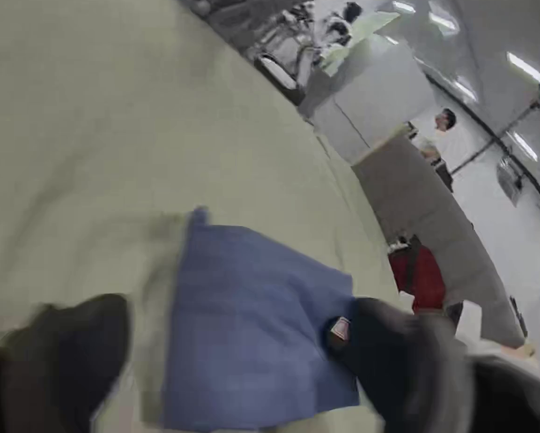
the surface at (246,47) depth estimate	96.8 centimetres
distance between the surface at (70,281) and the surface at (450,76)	974.2 centimetres
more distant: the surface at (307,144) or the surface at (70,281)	the surface at (307,144)
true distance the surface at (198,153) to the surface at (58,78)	18.5 centimetres
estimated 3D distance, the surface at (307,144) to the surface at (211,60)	40.6 centimetres
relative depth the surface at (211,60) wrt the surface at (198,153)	24.4 centimetres
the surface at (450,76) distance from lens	649.3 centimetres
